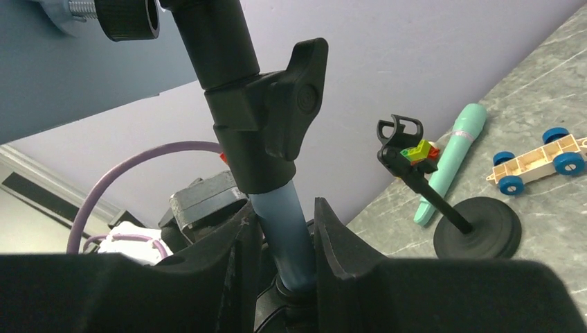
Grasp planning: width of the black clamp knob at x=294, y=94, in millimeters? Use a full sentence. The black clamp knob at x=294, y=94 has a width of 18 millimeters.
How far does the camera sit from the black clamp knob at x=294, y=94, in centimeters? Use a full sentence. The camera sees the black clamp knob at x=294, y=94 at a depth of 9.7 centimeters.
